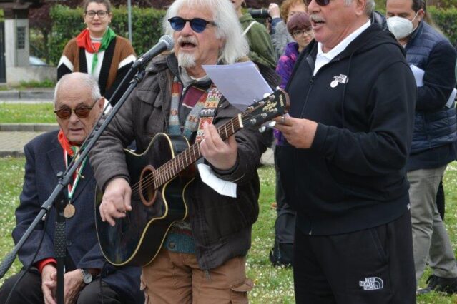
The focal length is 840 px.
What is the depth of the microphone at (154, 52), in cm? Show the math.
Edges: (137, 69), (172, 37)
Real span across the view ≈ 22.5 cm
Span in the image = √((172 − 137)² + (69 − 37)²) = 47 px
Distance = focal length × real span ÷ span in the image = 840 × 22.5 ÷ 47 = 402.1 cm
